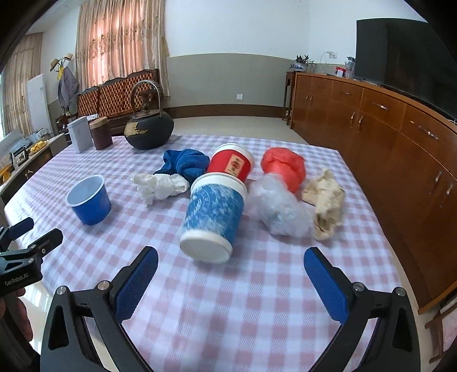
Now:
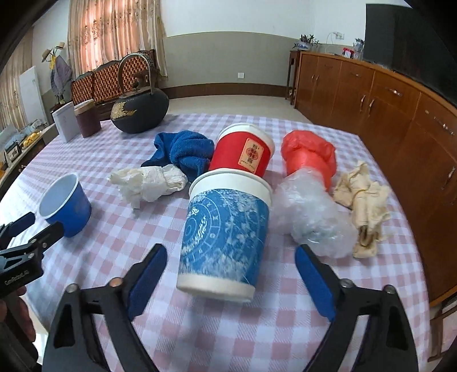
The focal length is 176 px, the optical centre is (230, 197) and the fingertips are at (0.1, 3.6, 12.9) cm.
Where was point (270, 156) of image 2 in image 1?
[250, 167]
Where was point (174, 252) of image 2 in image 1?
[178, 232]
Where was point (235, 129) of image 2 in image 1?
[224, 148]
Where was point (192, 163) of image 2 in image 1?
[193, 172]
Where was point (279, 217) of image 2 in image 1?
[251, 206]
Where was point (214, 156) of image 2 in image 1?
[209, 167]
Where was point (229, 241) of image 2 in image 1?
[214, 211]
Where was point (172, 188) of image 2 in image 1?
[178, 190]
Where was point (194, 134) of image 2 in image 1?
[195, 151]
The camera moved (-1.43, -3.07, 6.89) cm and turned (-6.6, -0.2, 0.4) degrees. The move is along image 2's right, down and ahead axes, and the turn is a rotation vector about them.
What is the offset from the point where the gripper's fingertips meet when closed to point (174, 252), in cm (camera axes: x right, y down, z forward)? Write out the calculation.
In image 1: (178, 232)
Lens distortion: small
Without the rotation = (178, 232) rotated by (6.6, 0.2, -0.4) degrees = (180, 212)
Disparity in y = 212 - 252 = -40 px
Pixels from centre = 212 - 197 = 15 px
Depth = (focal length × move down - pixels from centre × move ahead) / disparity = (176 × (-3.07) - 15 × 6.89) / (-40) = (-540.32 - 103.35) / (-40) = -643.67 / (-40) = 16.1 cm
Right of the camera ≈ -5.5 cm
Down from the camera ≈ 5.5 cm
Offset = (right, down, depth) - fingertips = (-5.5, 5.5, 16.1) - (0.1, 3.6, 12.9) = (-5.6, 1.9, 3.2) cm
Between the fingers? no
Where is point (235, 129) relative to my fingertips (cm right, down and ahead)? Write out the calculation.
In image 1: (224, 148)
Lens distortion: small
Without the rotation = (224, 148) rotated by (6.6, 0.2, -0.4) degrees = (224, 125)
Disparity in x = 224 - 235 = -11 px
Pixels from centre = 224 - 230 = -6 px
Depth = (focal length × move right - pixels from centre × move ahead) / disparity = (176 × (-1.43) - (-6) × 6.89) / (-11) = (-251.68 - (-41.34)) / (-11) = -210.34 / (-11) = 19.1 cm
Right of the camera ≈ 0.5 cm
Down from the camera ≈ -7.7 cm
Offset = (right, down, depth) - fingertips = (0.5, -7.7, 19.1) - (0.1, 3.6, 12.9) = (0.4, -11.3, 6.2) cm
Between the fingers? no
